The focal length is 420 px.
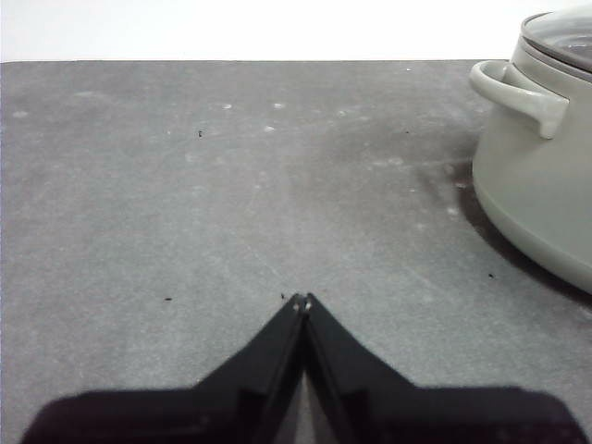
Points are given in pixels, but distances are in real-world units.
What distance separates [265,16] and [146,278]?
536 millimetres

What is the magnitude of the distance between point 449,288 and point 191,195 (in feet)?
0.724

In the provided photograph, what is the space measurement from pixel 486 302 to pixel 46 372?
261 mm

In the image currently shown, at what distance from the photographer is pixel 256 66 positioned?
676 mm

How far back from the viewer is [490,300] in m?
0.277

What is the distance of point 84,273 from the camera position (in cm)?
28.2

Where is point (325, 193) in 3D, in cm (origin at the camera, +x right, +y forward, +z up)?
(2.0, 37.2, 2.6)

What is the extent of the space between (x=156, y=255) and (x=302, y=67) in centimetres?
48.0

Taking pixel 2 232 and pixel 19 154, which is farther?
pixel 19 154

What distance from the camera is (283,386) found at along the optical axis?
92 mm

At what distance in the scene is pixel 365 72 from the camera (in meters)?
0.664

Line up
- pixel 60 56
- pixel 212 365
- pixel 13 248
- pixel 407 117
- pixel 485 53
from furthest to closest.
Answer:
1. pixel 485 53
2. pixel 60 56
3. pixel 407 117
4. pixel 13 248
5. pixel 212 365

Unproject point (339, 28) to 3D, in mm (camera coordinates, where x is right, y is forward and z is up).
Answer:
(59, 694, 320)

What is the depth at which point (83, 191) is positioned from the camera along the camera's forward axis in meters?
0.361

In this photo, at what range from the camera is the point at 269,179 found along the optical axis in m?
0.388

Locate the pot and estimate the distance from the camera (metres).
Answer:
(542, 176), 0.258 metres

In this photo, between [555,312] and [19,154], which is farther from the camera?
[19,154]

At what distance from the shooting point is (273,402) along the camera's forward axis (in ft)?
0.264

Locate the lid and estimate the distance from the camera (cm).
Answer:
[564, 38], 32.8 cm
